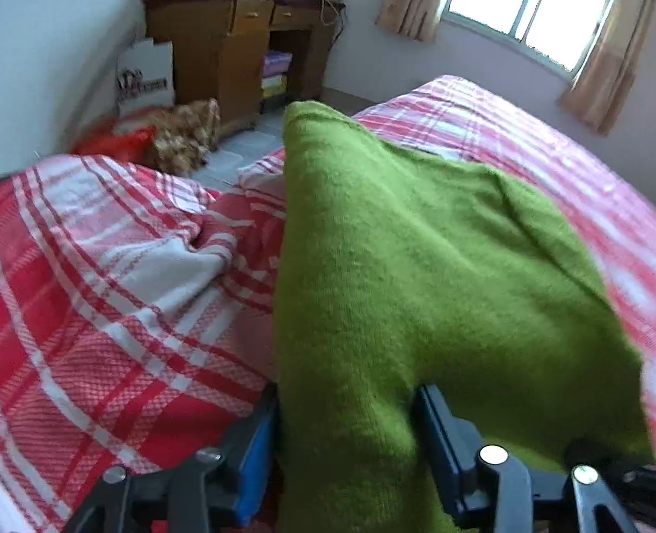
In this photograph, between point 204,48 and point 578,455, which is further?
point 204,48

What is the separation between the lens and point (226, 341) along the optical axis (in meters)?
0.128

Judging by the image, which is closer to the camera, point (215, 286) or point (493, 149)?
point (215, 286)

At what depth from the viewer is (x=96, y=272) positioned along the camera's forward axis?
132 mm

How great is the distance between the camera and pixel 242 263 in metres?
0.164

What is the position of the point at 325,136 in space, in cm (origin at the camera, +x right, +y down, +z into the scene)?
(-0.2, -8.1, 19.3)

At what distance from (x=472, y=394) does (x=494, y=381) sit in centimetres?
1.1

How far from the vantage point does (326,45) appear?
5.816ft

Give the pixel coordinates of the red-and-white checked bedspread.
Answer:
(61,320)

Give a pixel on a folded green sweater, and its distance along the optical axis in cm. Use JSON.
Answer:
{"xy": [410, 277], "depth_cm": 12.0}

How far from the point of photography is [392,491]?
0.237ft

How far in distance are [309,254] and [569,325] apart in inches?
4.92

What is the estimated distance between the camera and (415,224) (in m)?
0.148

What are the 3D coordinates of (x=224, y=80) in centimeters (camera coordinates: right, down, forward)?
(-44.3, -80.7, 119.7)

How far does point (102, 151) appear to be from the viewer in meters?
0.977

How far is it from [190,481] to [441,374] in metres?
0.084

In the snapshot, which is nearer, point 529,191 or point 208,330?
point 208,330

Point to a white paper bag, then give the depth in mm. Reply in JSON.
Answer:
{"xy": [144, 78], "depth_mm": 1142}

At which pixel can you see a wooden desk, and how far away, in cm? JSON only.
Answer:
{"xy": [243, 51], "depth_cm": 117.7}

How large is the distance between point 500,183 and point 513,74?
2.056m

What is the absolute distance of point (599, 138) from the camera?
1.469 meters
